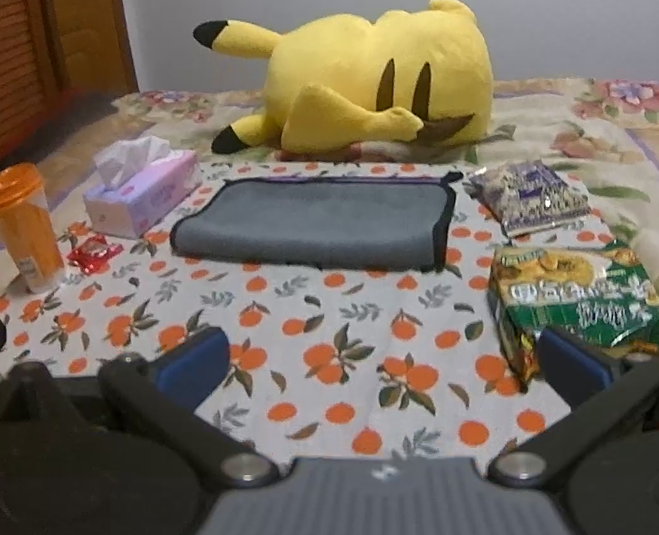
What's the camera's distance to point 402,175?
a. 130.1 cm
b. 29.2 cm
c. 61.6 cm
c

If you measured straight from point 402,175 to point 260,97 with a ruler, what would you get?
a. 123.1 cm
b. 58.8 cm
b

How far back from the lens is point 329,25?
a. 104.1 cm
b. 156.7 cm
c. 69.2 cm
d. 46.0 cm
c

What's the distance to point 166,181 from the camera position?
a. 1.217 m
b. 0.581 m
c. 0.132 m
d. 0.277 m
b

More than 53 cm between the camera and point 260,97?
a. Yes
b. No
a

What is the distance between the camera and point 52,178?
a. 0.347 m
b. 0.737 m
b

